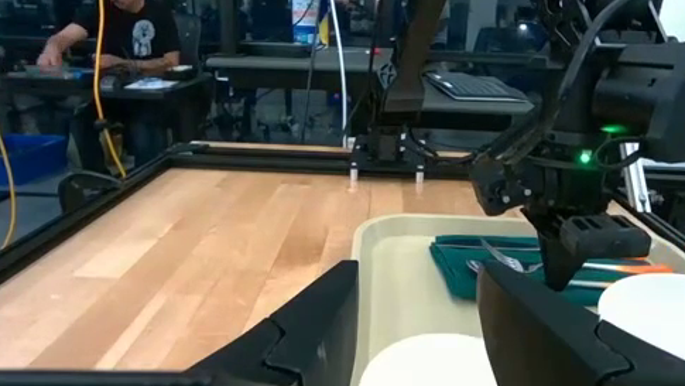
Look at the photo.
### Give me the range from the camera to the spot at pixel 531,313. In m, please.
0.074

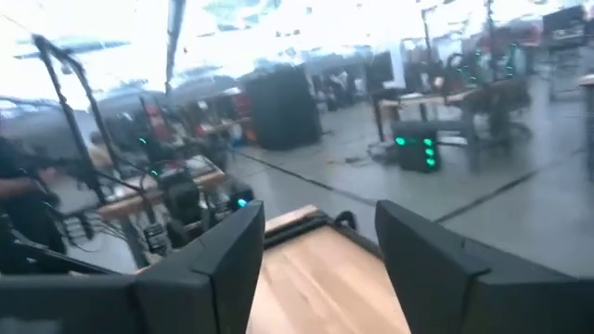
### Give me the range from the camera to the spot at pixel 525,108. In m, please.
3.935

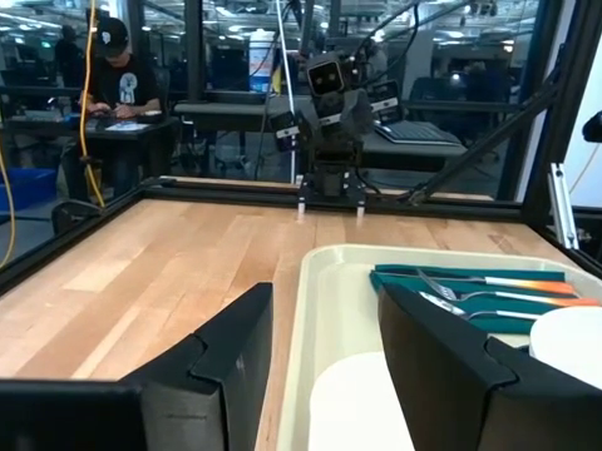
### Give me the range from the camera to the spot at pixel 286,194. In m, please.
0.811

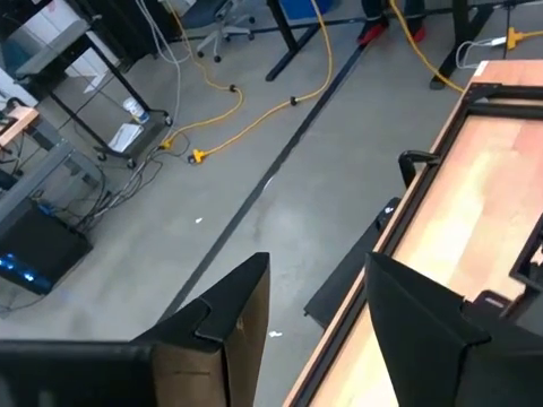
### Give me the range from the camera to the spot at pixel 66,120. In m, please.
3.427

